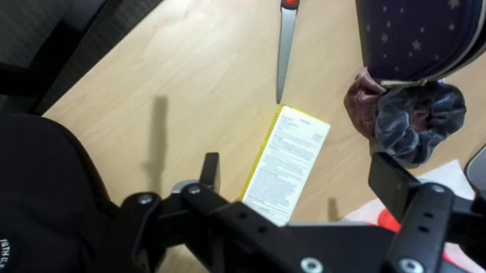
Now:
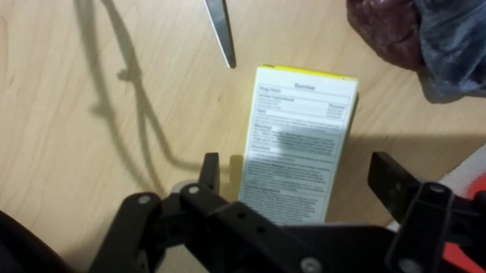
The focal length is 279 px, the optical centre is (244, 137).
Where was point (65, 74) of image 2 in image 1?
[178, 69]
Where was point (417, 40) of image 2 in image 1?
[374, 122]
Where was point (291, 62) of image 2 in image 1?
[309, 112]
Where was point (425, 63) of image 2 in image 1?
[374, 134]
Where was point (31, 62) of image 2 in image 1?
[159, 55]
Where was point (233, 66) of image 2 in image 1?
[278, 102]
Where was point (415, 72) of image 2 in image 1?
[368, 140]
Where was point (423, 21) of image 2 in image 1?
[379, 114]
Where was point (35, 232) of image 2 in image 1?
[97, 162]
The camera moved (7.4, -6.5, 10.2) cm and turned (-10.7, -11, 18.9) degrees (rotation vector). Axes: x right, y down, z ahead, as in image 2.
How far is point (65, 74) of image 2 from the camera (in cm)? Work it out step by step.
In image 1: (178, 69)
Lens distortion: small
Corrected for the turn = (178, 69) rotated by (10.7, 11, -18.9) degrees = (202, 32)
Shift in x = 202 − 65 = 137 px
Pixels from centre = 202 − 244 = -42 px
Depth = (focal length × move right − pixels from centre × move ahead) ÷ shift = (279 × 7.4 − (-42) × 10.2) ÷ 137 = (2064.6 − (-428.4)) ÷ 137 = 2493 ÷ 137 = 18.2 cm
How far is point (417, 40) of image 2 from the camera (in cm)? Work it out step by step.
In image 1: (374, 122)
Lens distortion: small
Corrected for the turn = (374, 122) rotated by (10.7, 11, -18.9) degrees = (430, 6)
Shift in y = 6 − 40 = -34 px
Pixels from centre = 6 − 137 = -131 px
Depth = (focal length × move down − pixels from centre × move ahead) ÷ shift = (279 × (-6.5) − (-131) × 10.2) ÷ (-34) = (-1813.5 − (-1336.2)) ÷ (-34) = -477.3 ÷ (-34) = 14.0 cm
